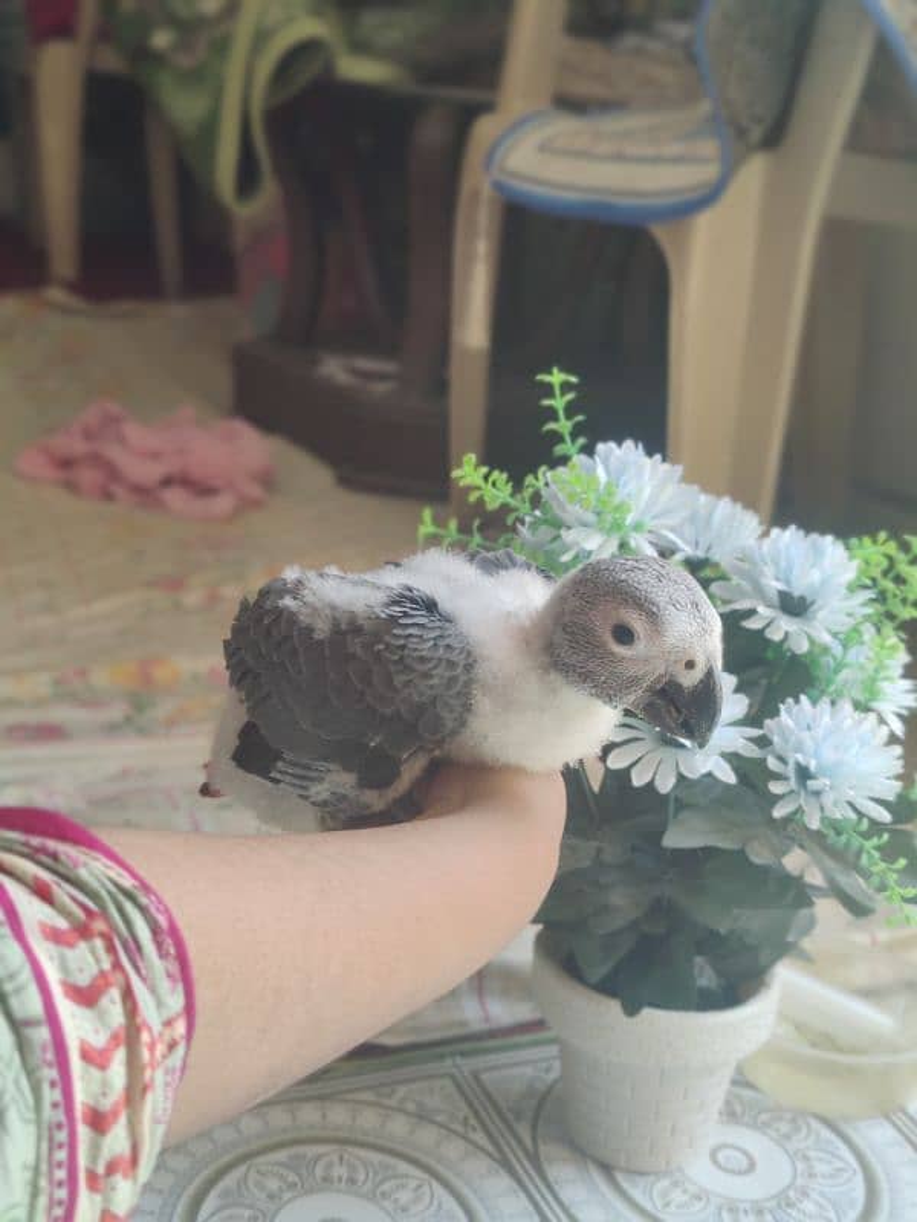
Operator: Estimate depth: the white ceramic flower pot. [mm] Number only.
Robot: 940
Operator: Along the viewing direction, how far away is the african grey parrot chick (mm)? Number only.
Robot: 827
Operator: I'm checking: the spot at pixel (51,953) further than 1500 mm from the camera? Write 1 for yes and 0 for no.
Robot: 0
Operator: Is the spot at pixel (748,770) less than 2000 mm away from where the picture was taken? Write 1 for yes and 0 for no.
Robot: 1
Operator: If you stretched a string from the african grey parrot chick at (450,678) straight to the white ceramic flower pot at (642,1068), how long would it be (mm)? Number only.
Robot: 227
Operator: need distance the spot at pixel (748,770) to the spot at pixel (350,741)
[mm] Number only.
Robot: 181
